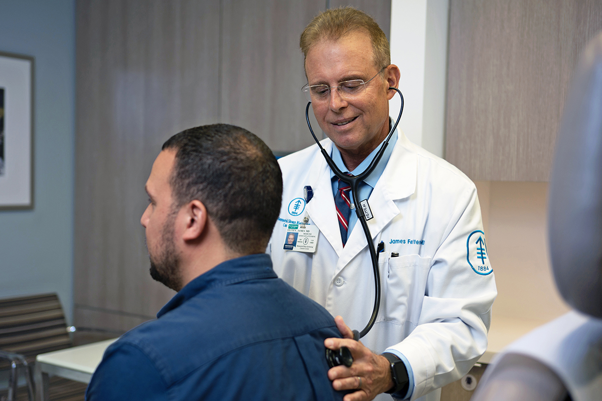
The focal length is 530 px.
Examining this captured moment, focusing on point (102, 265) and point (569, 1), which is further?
point (102, 265)

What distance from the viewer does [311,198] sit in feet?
4.63

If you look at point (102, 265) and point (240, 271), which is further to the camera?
point (102, 265)

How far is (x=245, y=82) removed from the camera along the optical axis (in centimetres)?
275

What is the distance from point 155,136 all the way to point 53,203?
88 centimetres

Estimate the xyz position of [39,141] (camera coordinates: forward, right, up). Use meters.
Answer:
(3.29, -1.63, 0.37)

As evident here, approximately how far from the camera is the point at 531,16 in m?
1.77

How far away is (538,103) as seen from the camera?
178 cm

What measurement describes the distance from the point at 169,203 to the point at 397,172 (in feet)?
2.18

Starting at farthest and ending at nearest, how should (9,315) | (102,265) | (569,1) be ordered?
(102,265), (9,315), (569,1)

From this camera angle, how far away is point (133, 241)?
3.16 metres

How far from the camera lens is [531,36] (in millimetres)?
1775

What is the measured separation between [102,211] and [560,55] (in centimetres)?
268

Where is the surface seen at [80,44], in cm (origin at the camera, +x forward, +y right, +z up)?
(341, -142, 101)

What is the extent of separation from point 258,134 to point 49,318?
1.55 m

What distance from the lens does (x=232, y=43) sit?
9.11 ft

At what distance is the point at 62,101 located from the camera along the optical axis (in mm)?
3400

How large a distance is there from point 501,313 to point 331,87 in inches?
55.5

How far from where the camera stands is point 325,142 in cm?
151

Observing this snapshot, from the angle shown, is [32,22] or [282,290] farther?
[32,22]

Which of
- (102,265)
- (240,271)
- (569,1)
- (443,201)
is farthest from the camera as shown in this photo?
(102,265)

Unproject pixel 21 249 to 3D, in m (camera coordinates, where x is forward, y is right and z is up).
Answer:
(3.20, -1.69, -0.30)

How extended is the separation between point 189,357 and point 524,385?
18.7 inches
